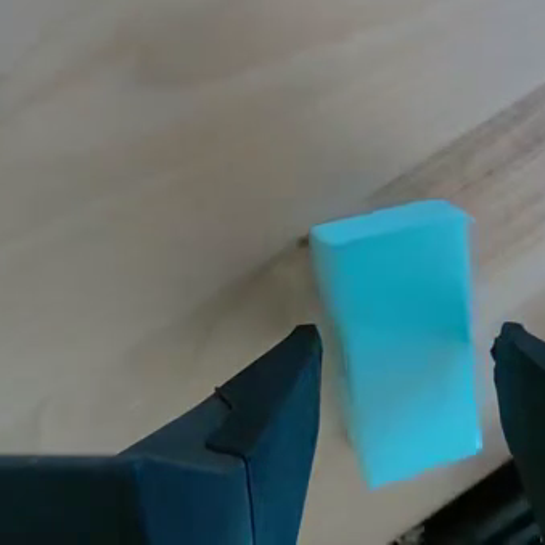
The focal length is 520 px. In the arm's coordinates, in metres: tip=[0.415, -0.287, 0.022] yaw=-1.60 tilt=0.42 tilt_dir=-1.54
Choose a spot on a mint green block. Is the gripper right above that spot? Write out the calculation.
Mint green block: at (394, 336)
Going straight down, the gripper lands at: (399, 350)
Gap right in the picture ~ 0.000 m
Gap up in the picture ~ 0.004 m
Picture right, in the arm's axes = (cos(yaw), sin(yaw)) = (cos(-1.60), sin(-1.60)) = (-0.029, -1.000)
Picture up, in the arm's axes = (-sin(yaw), cos(yaw)) = (1.000, -0.029)
Move = gap right * picture right + gap up * picture up = 0.000 * (-0.029, -1.000) + 0.004 * (1.000, -0.029) = (0.004, 0.000) m
New position = tip + move = (0.415, -0.287) + (0.004, 0.000) = (0.419, -0.287) m
Length of the move = sqrt(0.004**2 + 0.000**2) = 0.004 m
Lined up (within 0.02 m)? 0.004 < 0.02, so yes
